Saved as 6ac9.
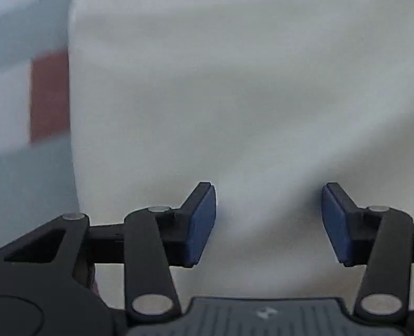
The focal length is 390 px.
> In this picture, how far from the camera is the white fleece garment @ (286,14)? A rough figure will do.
I'd estimate 21 cm.
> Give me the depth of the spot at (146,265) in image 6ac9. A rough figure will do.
Close to 8 cm.
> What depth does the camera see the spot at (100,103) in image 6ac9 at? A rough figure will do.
Somewhere near 20 cm.
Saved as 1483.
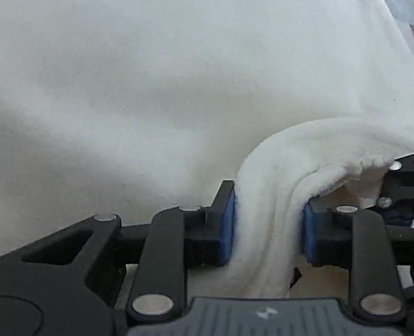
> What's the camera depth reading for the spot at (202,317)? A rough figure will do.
That's 7 cm.
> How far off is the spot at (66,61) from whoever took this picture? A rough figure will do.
Roughly 16 cm.
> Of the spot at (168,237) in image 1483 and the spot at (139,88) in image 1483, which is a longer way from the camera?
The spot at (139,88) in image 1483, by depth.
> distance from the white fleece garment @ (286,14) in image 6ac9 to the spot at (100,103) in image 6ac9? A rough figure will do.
Straight line: 11 cm.
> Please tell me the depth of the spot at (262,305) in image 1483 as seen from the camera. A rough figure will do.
The spot at (262,305) in image 1483 sits about 7 cm away.
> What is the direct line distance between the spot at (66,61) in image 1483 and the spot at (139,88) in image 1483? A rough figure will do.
About 4 cm apart.
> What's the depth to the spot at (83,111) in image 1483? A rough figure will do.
Close to 16 cm.
